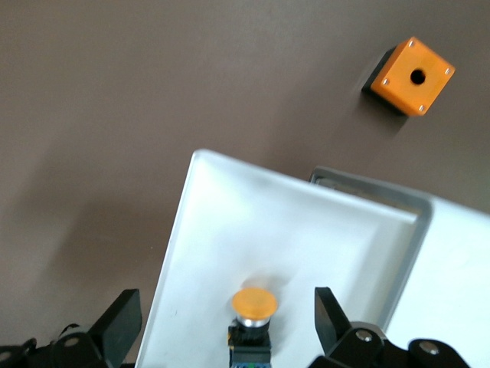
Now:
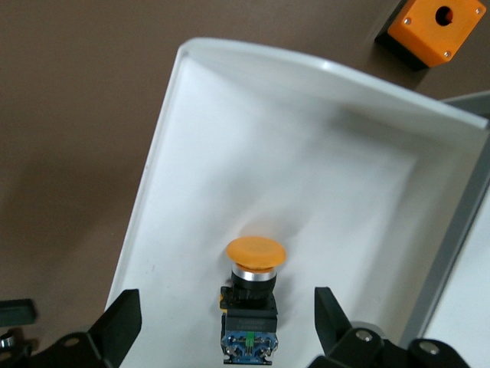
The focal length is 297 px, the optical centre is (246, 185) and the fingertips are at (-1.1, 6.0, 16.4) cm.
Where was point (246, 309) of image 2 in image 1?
[248, 346]
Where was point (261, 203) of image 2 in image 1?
[258, 262]
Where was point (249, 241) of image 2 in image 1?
[249, 294]
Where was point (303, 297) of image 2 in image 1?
[294, 330]
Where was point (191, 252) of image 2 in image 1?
[205, 300]
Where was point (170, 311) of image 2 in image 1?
[190, 345]
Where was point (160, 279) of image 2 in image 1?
[182, 321]
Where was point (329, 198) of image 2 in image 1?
[311, 256]
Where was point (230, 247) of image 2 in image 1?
[235, 299]
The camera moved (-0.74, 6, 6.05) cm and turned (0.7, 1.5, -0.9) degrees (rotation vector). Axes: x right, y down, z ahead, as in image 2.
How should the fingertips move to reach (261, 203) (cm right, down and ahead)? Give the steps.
In image 1: (258, 262)
Lens distortion: small
Without the rotation = (258, 262) rotated by (-0.7, -1.5, 0.9) degrees = (249, 266)
Disparity in y = 266 - 203 = 63 px
Pixels from centre = 266 - 185 = 81 px
Depth = (focal length * move down - pixels from centre * move ahead) / disparity = (297 * 6 - 81 * 6.05) / 63 = (1782 - 490.05) / 63 = 1291.95 / 63 = 20.5 cm
Right of the camera = (x - centre x) * depth / focal length = (261 - 246) * 20.5 / 297 = 1.0 cm
Down from the camera = (y - centre y) * depth / focal length = (203 - 185) * 20.5 / 297 = 1.2 cm
Offset = (right, down, depth) - fingertips = (1.0, 1.2, 20.5) - (-1.1, 6.0, 16.4) = (2.1, -4.8, 4.1) cm
Between the fingers? no
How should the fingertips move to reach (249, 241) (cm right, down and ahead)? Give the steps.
In image 1: (249, 294)
Lens distortion: small
Without the rotation = (249, 294) rotated by (-0.7, -1.5, 0.9) degrees = (239, 298)
Disparity in y = 298 - 241 = 57 px
Pixels from centre = 298 - 185 = 113 px
Depth = (focal length * move down - pixels from centre * move ahead) / disparity = (297 * 6 - 113 * 6.05) / 57 = (1782 - 683.65) / 57 = 1098.35 / 57 = 19.3 cm
Right of the camera = (x - centre x) * depth / focal length = (249 - 246) * 19.3 / 297 = 0.2 cm
Down from the camera = (y - centre y) * depth / focal length = (241 - 185) * 19.3 / 297 = 3.6 cm
Offset = (right, down, depth) - fingertips = (0.2, 3.6, 19.3) - (-1.1, 6.0, 16.4) = (1.3, -2.4, 2.9) cm
Between the fingers? no
